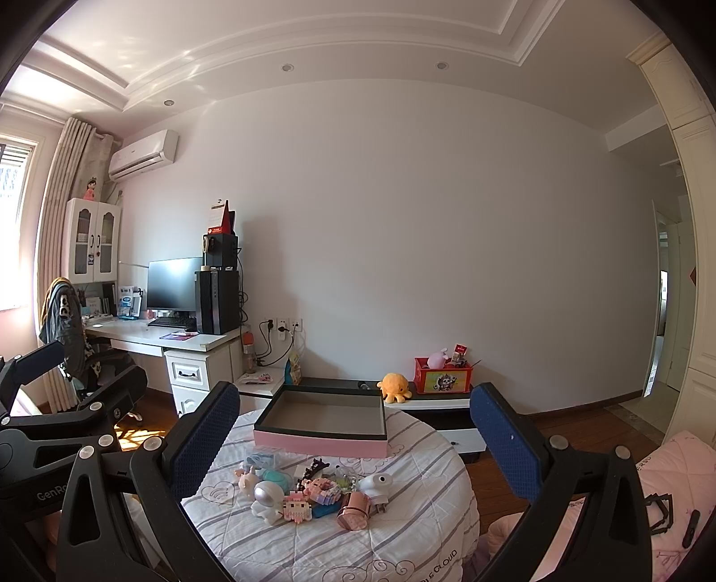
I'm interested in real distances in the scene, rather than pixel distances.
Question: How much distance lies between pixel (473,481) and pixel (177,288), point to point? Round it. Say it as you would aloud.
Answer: seven feet

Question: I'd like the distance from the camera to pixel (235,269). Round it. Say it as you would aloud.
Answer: five feet

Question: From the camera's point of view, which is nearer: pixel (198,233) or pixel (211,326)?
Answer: pixel (211,326)

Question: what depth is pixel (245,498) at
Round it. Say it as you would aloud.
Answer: one foot

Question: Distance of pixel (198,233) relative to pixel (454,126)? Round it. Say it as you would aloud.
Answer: seven feet

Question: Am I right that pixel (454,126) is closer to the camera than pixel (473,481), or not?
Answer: no

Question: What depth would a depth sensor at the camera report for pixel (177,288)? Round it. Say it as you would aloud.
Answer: five feet

